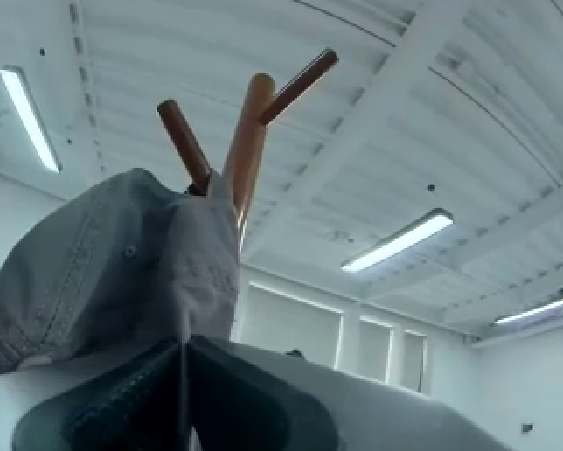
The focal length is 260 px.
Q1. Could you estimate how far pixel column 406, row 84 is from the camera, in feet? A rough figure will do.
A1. about 4 ft

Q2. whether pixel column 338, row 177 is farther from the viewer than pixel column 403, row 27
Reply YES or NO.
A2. YES

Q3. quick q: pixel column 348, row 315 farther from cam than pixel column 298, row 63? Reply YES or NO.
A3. YES

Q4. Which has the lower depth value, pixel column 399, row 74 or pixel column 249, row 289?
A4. pixel column 399, row 74

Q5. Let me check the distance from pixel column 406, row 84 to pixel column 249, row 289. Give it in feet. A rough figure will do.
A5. about 9 ft

